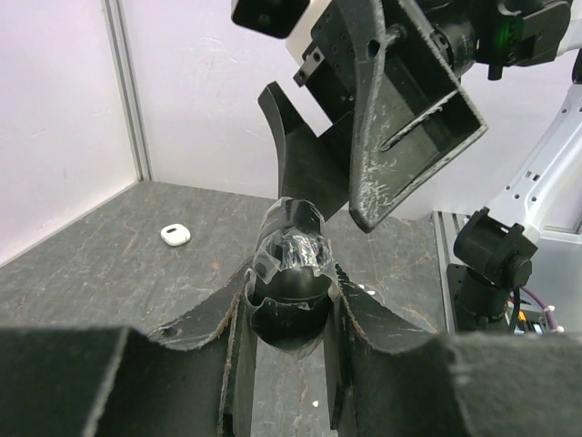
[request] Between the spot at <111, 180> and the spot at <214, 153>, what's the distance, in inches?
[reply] Straight line: 9.9 inches.
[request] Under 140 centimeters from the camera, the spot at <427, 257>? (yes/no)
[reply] yes
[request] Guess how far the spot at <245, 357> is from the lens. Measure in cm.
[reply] It's 9.1 centimeters away.
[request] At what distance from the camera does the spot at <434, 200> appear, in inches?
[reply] That's 30.9 inches.
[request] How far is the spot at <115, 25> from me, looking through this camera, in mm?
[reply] Its depth is about 758 millimeters.
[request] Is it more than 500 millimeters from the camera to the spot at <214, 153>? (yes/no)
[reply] yes
